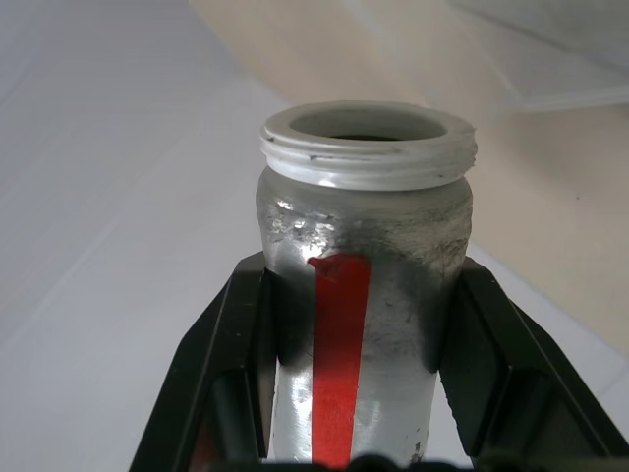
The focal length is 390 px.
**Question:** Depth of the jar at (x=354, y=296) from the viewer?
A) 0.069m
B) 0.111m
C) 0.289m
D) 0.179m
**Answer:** A) 0.069m

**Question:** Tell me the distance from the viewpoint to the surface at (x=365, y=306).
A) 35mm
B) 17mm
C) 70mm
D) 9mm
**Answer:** C) 70mm

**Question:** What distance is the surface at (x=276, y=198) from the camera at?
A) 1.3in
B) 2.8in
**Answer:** B) 2.8in

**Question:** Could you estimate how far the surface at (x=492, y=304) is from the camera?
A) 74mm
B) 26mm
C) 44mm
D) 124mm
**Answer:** A) 74mm

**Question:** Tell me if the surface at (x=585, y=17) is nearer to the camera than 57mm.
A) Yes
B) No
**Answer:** B) No

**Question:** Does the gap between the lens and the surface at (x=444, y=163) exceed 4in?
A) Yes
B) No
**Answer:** B) No

